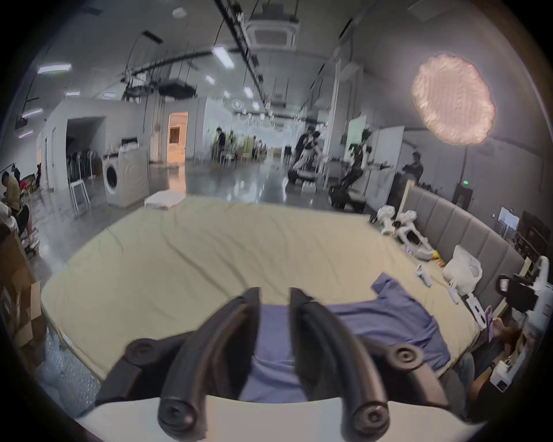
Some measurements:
**Distance, the surface at (189, 199) to the surface at (213, 91), in inches?**
approximately 288.0 in

**Given 71 in, is the surface at (189, 199) nearer the camera than that? (yes/no)**
yes

**Along the viewing direction, how far away is the surface at (369, 168), in inches?**
approximately 95.0 in

